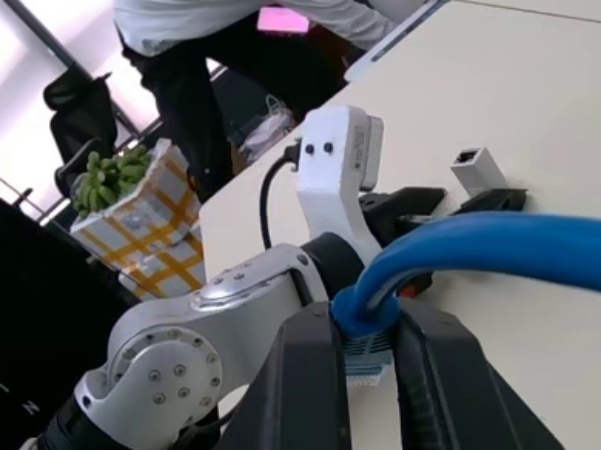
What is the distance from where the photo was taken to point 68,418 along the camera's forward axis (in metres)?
0.292

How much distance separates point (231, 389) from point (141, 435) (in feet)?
0.158

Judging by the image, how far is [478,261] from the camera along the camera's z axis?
6.2 cm

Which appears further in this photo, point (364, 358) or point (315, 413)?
point (364, 358)

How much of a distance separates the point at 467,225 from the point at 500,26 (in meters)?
0.568

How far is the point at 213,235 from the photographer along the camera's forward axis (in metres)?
0.717

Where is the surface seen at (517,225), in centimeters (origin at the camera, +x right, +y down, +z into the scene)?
(2.1, 0.0, 6.0)

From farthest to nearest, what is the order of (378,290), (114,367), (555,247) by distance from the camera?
(114,367) → (378,290) → (555,247)

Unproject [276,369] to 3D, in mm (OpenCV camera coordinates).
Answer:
(-3, 17, 72)

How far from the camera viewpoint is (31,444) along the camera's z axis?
1.020 ft

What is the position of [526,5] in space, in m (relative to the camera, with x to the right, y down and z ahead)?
(0.207, -0.201, 0.567)

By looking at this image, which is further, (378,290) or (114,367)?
(114,367)

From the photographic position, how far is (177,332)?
10.82 inches

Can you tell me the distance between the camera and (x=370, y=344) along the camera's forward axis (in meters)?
0.095

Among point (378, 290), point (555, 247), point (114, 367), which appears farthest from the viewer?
point (114, 367)

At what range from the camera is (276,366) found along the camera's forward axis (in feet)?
0.237

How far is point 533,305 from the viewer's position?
0.303 metres

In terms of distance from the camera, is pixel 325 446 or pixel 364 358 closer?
pixel 325 446

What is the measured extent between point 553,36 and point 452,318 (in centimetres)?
47.4

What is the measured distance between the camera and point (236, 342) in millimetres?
283

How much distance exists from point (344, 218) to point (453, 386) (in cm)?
23.8

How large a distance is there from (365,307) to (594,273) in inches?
1.49

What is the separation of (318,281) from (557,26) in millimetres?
341
